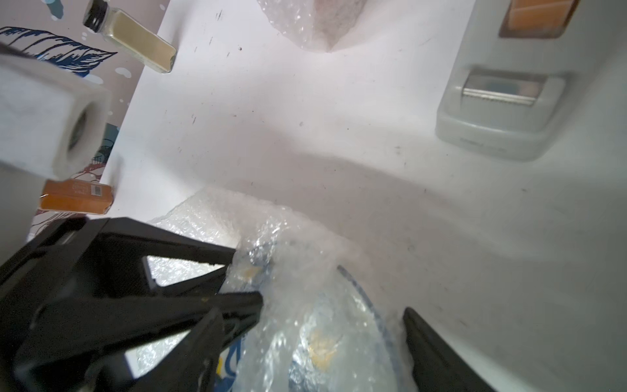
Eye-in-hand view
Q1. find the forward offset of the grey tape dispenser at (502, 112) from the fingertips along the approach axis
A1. 4 centimetres in the pointing direction.

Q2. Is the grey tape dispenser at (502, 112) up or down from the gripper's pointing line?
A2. Move up.

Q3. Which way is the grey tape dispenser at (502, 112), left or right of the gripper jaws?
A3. Right, that's it.

